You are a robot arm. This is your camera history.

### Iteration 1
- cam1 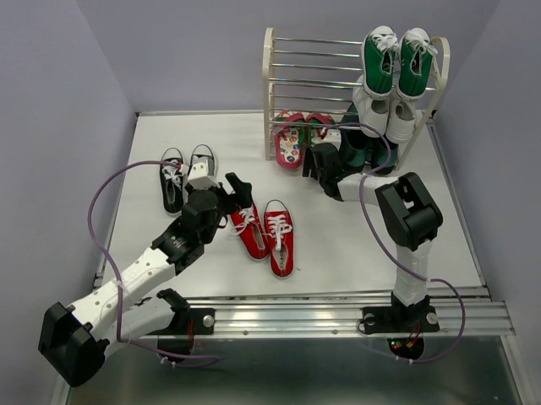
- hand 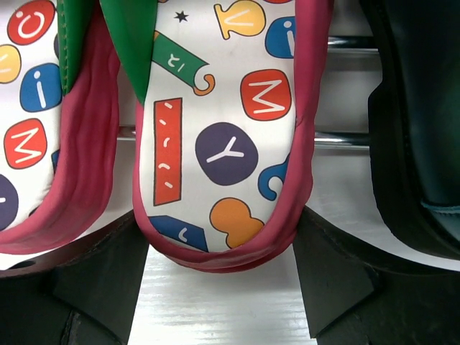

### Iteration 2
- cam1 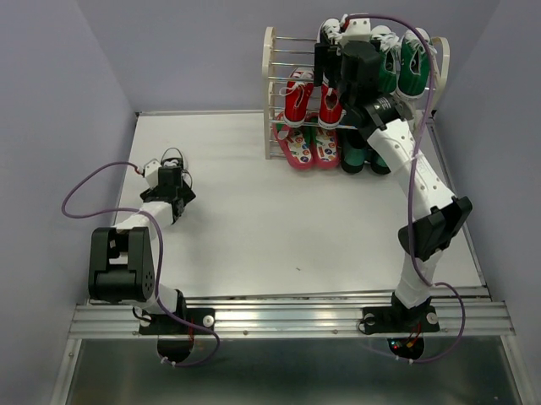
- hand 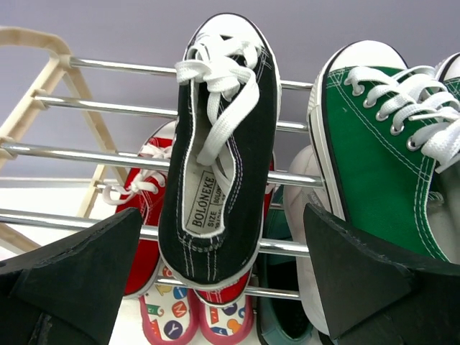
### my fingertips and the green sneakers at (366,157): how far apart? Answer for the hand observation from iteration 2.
From the fingertips, the distance to the green sneakers at (366,157) comes to 10.5 cm.

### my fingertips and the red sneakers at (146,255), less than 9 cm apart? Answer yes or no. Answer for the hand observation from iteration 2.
no

